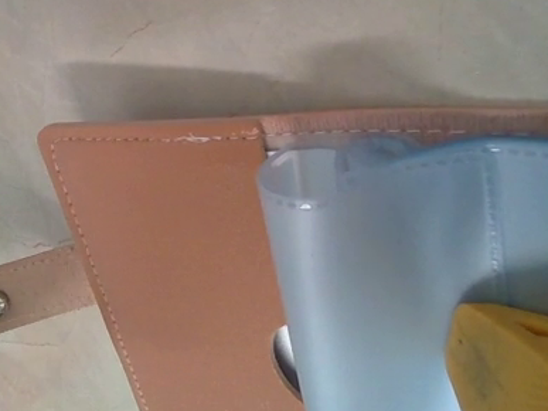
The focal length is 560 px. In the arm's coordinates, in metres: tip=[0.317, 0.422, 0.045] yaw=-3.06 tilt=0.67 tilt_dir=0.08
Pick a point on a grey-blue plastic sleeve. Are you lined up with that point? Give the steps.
Grey-blue plastic sleeve: pixel (387, 281)
Spot straight below the gripper: (268, 274)
Offset right in the picture ≈ 0.022 m
Offset up in the picture ≈ 0.007 m
Picture right, in the arm's axes = (cos(yaw), sin(yaw)) = (cos(-3.06), sin(-3.06)) = (-0.997, -0.082)
Picture up, in the arm's axes = (-sin(yaw), cos(yaw)) = (0.082, -0.997)
Move = offset right × picture right + offset up × picture up = 0.022 × (-0.997, -0.082) + 0.007 × (0.082, -0.997) = (-0.021, -0.009) m
New position = tip + move = (0.317, 0.422) + (-0.021, -0.009) = (0.296, 0.413) m
Distance to move = √((-0.021)² + (-0.009)²) = 0.023 m
Lined up (within 0.02 m)? 0.023 ≥ 0.02, so no
